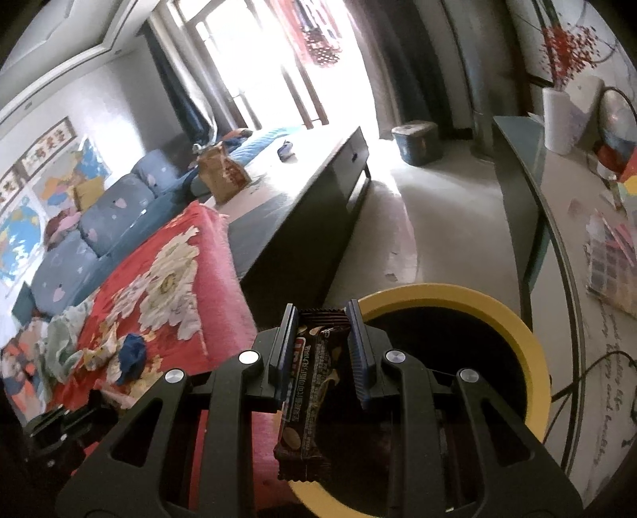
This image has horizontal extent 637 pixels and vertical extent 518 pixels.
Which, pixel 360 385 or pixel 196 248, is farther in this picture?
pixel 196 248

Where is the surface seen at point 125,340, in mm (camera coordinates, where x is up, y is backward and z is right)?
(-125, -254, -277)

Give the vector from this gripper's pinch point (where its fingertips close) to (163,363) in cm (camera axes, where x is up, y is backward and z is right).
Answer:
(-9.8, -10.6, -19.2)

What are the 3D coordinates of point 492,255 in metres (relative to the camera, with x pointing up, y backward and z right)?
(-0.007, -0.802, 0.689)

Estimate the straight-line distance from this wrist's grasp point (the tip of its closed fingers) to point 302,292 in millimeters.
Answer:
709

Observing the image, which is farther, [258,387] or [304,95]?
[304,95]

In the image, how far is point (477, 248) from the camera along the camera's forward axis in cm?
85.6

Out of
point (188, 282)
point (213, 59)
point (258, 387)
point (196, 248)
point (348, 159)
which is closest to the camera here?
point (258, 387)

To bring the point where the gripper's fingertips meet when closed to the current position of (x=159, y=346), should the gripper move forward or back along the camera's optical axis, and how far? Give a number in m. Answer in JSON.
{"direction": "forward", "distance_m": 0.134}

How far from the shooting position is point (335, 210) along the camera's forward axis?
1043 millimetres

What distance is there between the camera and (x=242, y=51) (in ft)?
6.022

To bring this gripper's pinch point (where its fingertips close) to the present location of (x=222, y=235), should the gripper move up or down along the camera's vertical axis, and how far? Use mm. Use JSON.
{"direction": "up", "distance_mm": 89}

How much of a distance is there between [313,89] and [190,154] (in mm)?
1698

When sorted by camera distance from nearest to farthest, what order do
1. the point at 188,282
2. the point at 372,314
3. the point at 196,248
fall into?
the point at 372,314 → the point at 188,282 → the point at 196,248

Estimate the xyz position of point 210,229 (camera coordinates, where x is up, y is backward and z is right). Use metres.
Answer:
(0.059, -0.564, -0.267)

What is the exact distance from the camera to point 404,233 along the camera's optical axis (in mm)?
1092

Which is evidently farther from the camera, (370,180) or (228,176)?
(370,180)

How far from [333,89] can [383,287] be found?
229.1cm

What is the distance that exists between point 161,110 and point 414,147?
3284 mm

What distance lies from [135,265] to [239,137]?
6.748 ft

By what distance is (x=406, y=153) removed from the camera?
58.69 inches

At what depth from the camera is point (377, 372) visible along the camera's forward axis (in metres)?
0.074

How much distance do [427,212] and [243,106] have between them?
2349mm

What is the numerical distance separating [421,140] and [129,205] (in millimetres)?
2849

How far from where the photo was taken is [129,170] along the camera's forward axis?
7.514 feet

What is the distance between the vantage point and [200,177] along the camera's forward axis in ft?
3.282

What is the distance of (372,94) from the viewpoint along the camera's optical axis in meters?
1.540
